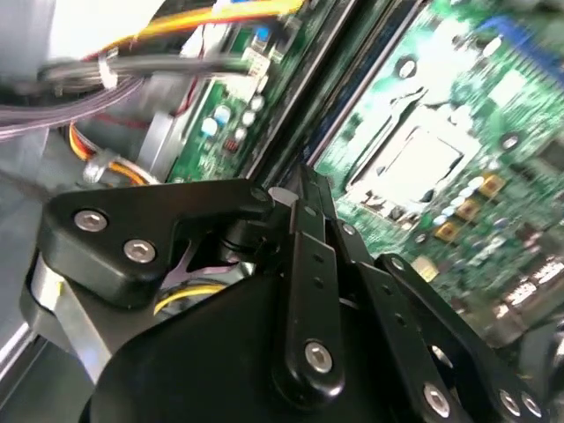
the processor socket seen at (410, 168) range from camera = 7.7 inches
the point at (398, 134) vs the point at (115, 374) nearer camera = the point at (115, 374)
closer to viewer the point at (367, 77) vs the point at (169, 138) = the point at (367, 77)
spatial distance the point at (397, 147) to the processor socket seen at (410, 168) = 0.6 inches
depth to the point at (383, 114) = 7.4 inches
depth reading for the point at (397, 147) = 7.5 inches
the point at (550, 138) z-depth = 7.6 inches
